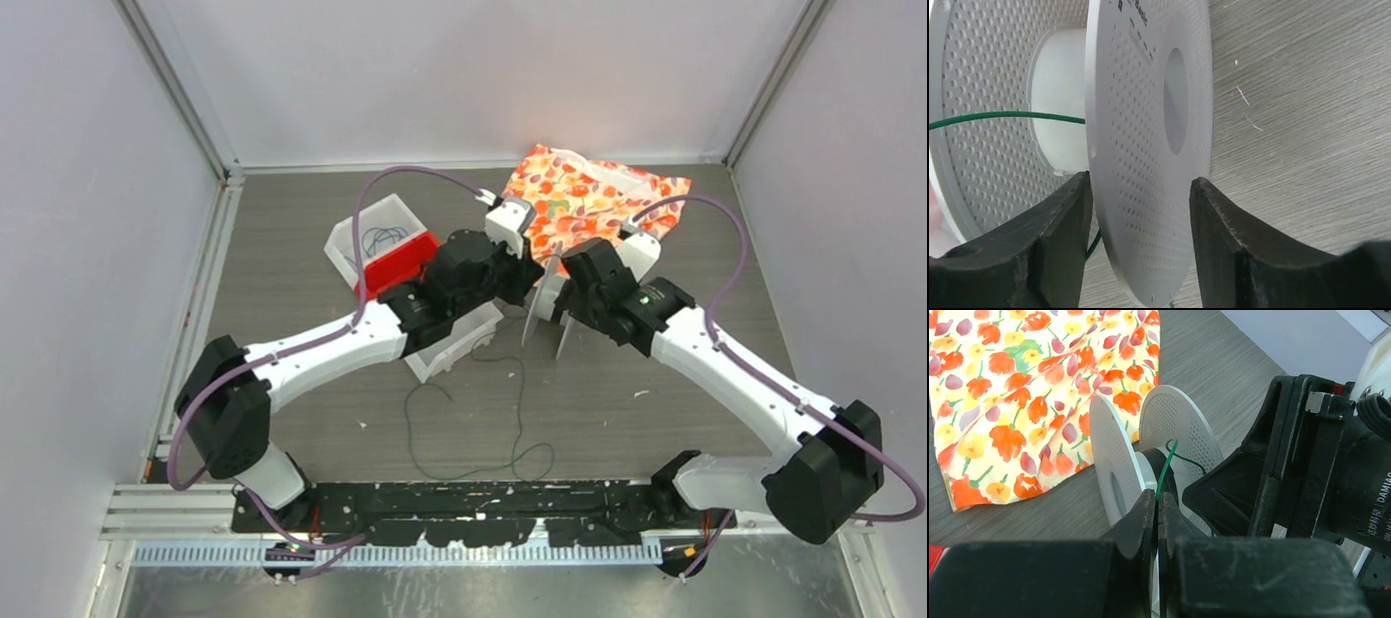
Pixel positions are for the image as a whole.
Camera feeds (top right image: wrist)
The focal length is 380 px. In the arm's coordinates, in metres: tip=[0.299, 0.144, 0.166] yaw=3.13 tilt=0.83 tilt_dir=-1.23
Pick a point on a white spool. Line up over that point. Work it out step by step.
White spool: pixel (1148, 39)
Going straight down, the gripper lands at: (1140, 185)
Gap right in the picture ≈ 0.004 m
Gap up in the picture ≈ 0.056 m
Picture right, in the arm's axes = (cos(yaw), sin(yaw)) = (cos(3.13), sin(3.13)) = (-1.000, 0.012)
Picture up, in the arm's axes = (-sin(yaw), cos(yaw)) = (-0.012, -1.000)
Move = gap right * picture right + gap up * picture up = 0.004 * (-1.000, 0.012) + 0.056 * (-0.012, -1.000) = (-0.005, -0.056) m
Target = tip + move = (0.299, 0.144) + (-0.005, -0.056) = (0.294, 0.088) m
Distance to move = sqrt((-0.005)^2 + (-0.056)^2) = 0.056 m
Lined up already (within 0.02 m)? 0.056 >= 0.02, so no
